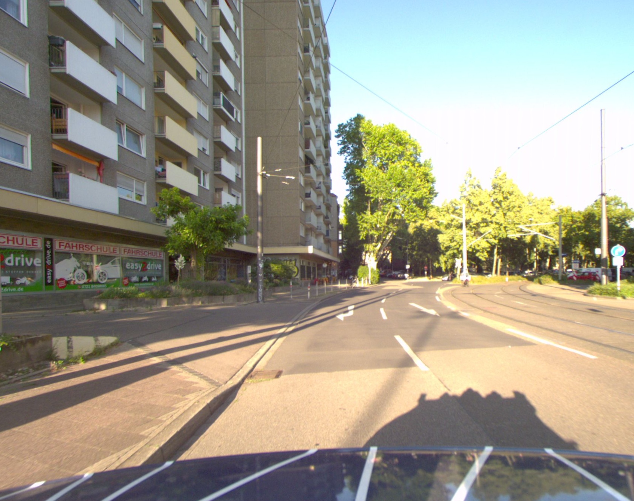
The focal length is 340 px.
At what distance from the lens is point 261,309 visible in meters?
15.5

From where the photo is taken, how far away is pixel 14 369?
5.68m

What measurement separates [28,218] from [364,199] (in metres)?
52.8

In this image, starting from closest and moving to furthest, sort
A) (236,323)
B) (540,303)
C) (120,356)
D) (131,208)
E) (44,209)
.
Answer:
(120,356) < (236,323) < (540,303) < (44,209) < (131,208)

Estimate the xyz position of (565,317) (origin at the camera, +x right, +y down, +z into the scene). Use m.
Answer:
(7.21, 1.92, 8.66)

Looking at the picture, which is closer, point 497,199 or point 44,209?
point 44,209

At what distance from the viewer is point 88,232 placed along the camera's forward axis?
1807 cm

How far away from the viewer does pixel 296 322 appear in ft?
40.9

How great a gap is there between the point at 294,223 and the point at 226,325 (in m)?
25.7

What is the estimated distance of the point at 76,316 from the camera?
13109 mm

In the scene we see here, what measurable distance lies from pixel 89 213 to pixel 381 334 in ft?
44.9

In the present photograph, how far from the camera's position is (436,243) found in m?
72.8

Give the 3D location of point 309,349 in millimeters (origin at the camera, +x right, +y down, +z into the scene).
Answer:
(-103, 2247, 7753)

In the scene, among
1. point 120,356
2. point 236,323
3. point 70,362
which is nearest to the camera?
point 70,362

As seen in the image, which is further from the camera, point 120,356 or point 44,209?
point 44,209

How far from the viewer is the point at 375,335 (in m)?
8.83

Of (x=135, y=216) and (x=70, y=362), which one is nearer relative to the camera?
(x=70, y=362)

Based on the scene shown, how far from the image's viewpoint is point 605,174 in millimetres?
17469

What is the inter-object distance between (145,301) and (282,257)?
70.7 ft

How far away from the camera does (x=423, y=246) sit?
6901 cm

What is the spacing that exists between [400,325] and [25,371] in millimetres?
7324

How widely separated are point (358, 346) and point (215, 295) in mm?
10428

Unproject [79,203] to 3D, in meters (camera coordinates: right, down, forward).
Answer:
(-9.85, -1.93, 16.74)
